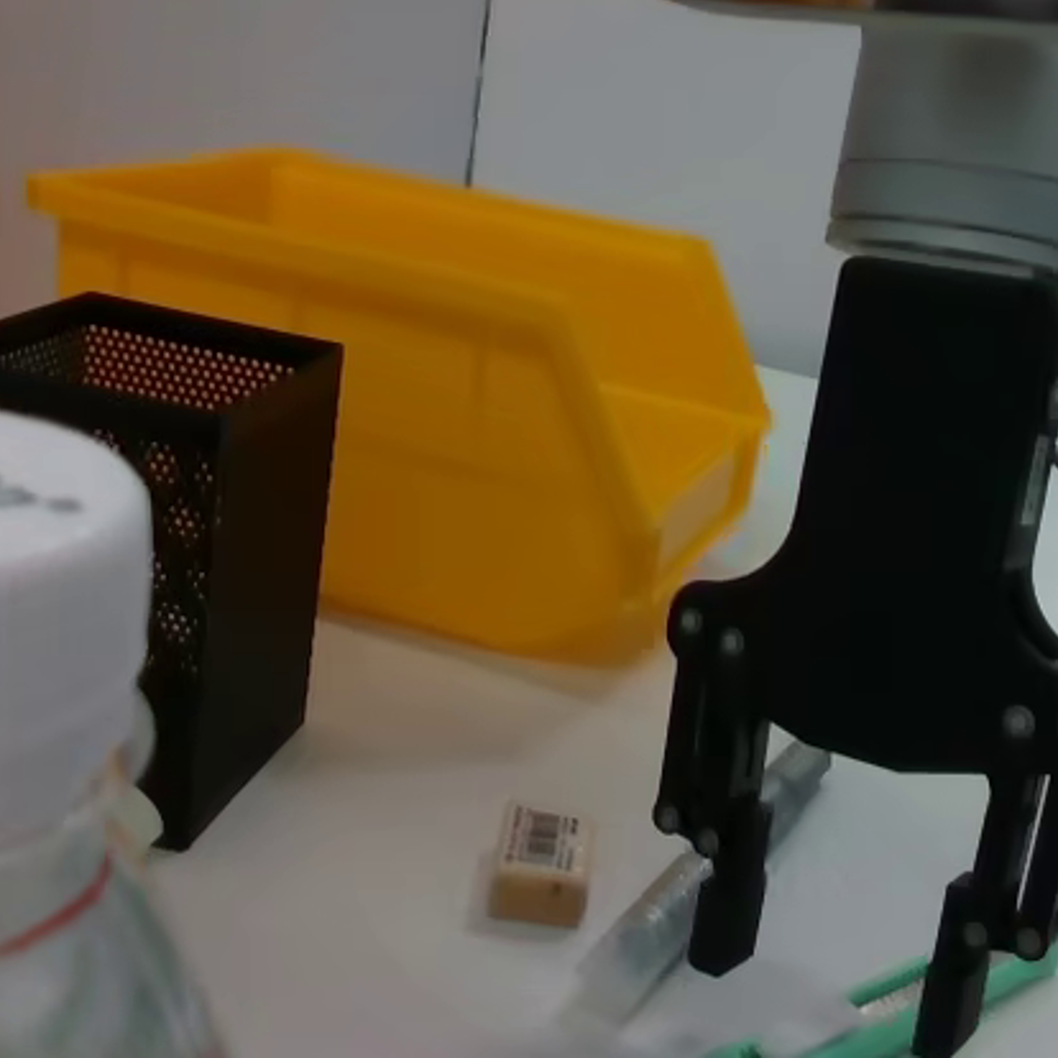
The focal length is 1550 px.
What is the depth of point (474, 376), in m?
0.463
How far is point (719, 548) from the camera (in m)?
0.619
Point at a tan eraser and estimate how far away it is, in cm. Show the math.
Location: (543, 862)
Endpoints: (531, 924), (553, 814)
Span in pixels = √((553 - 531)² + (924 - 814)²) = 112 px
True span ≈ 2.8 cm
Depth = focal length · true span / span in pixels = 1550 · 2.8 / 112 = 38.8 cm
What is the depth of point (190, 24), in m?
0.680
